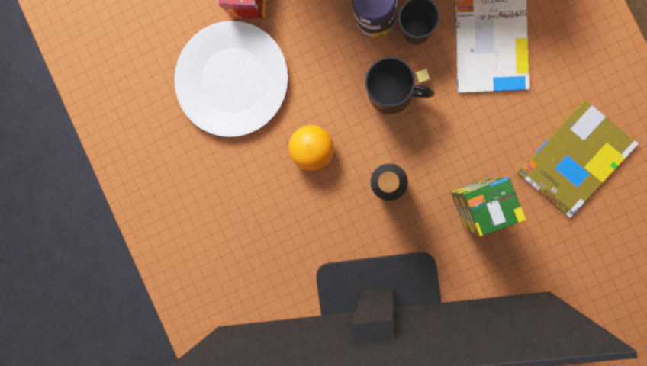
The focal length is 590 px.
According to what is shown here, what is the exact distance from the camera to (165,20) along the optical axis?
1126mm

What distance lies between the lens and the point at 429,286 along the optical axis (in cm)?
105.6

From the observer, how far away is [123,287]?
6.513 feet

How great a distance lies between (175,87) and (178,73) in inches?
1.04

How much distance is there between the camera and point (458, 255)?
106.0cm

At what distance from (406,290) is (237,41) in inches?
21.86

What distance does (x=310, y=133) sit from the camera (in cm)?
102.2

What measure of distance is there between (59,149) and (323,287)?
133.8 cm

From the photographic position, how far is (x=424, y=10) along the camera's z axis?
101.8cm

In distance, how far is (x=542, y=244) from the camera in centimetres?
104.2

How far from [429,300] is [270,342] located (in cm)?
32.7

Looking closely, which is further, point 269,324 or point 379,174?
point 269,324

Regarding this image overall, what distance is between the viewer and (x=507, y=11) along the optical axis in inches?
41.01

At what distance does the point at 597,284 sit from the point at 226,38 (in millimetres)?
802

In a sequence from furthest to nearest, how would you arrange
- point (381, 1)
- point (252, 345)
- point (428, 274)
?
point (428, 274)
point (381, 1)
point (252, 345)

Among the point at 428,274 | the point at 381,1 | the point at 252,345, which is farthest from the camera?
the point at 428,274

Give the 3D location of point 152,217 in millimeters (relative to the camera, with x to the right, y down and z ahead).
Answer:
(-327, 67, 1128)

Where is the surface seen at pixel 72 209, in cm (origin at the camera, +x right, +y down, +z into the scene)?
(-85.5, 9.0, 200.8)

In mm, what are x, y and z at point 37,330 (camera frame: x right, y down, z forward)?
(-984, 507, 2022)

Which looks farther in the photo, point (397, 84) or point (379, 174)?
point (397, 84)

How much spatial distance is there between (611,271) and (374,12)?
0.607 m

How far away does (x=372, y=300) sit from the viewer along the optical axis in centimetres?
94.9

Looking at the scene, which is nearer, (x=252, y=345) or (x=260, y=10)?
(x=252, y=345)
